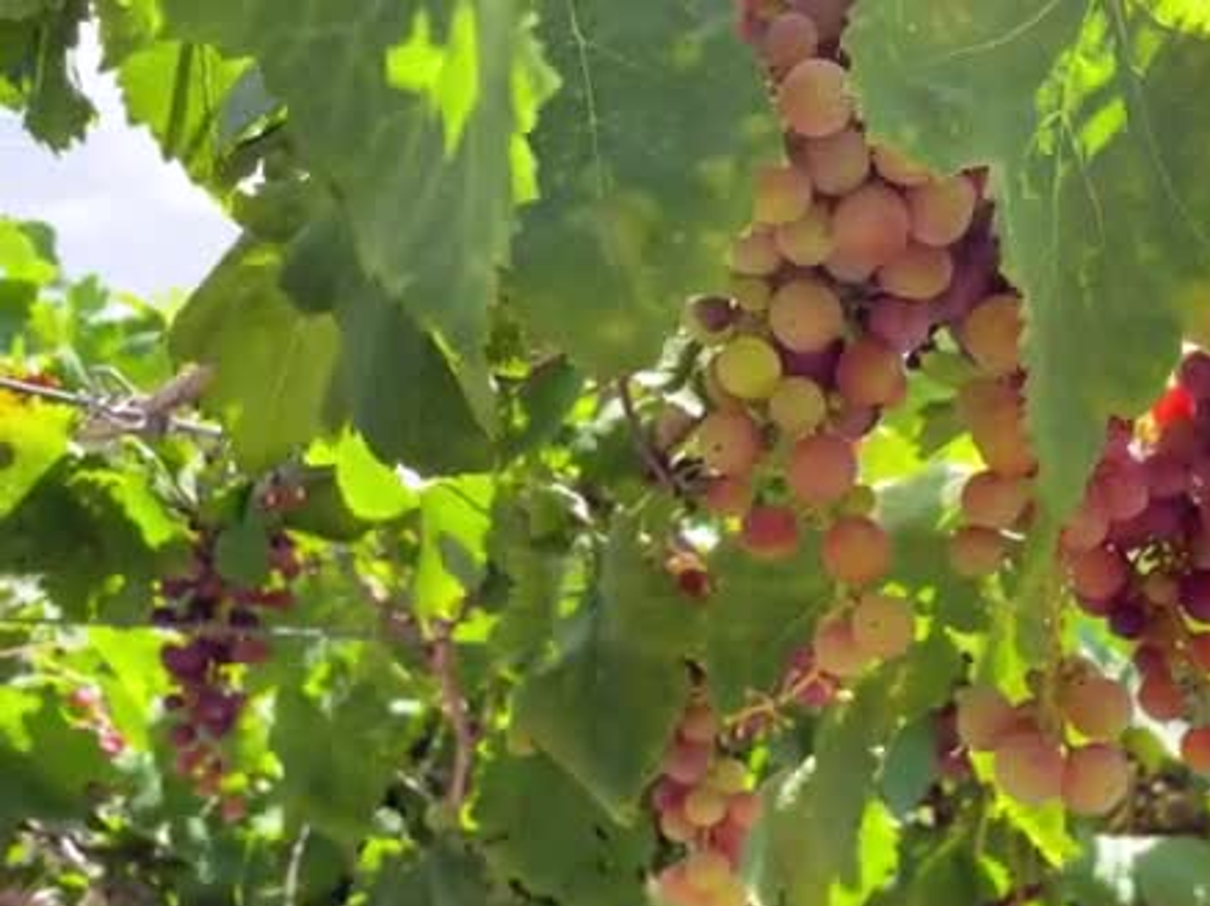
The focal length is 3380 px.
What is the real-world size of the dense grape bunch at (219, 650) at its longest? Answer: 16.3 cm
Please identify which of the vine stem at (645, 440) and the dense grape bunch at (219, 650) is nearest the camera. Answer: The vine stem
